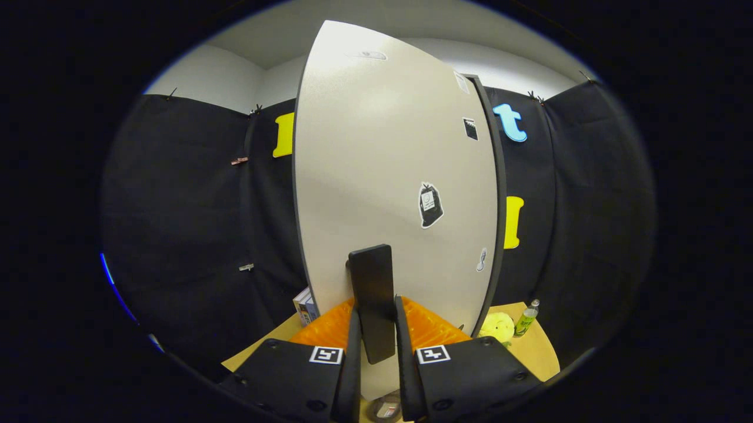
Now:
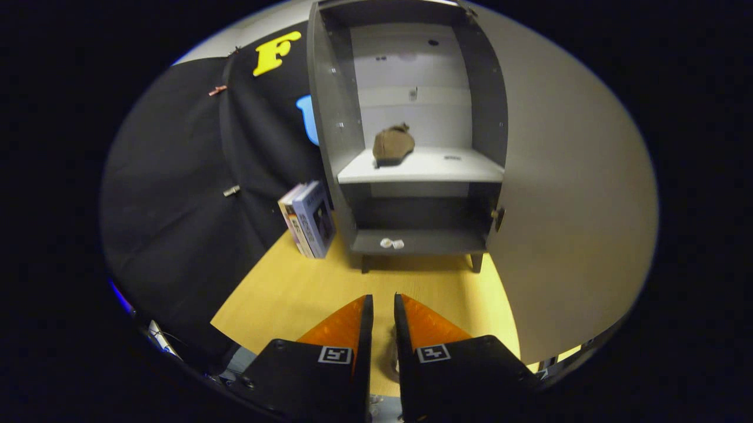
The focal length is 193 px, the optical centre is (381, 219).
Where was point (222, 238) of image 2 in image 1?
[233, 304]
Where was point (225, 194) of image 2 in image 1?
[239, 268]
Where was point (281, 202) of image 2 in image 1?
[295, 299]
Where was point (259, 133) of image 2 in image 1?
[275, 224]
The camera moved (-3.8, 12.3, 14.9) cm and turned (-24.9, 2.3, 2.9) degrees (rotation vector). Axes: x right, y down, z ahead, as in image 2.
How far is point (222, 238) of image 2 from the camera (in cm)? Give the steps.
Same point in image 1: (233, 304)
Lens distortion: too large to triangulate
Depth ≈ 69.4 cm
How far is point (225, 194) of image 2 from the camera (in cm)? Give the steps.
Same point in image 1: (239, 268)
Lens distortion: too large to triangulate
Depth ≈ 70.8 cm
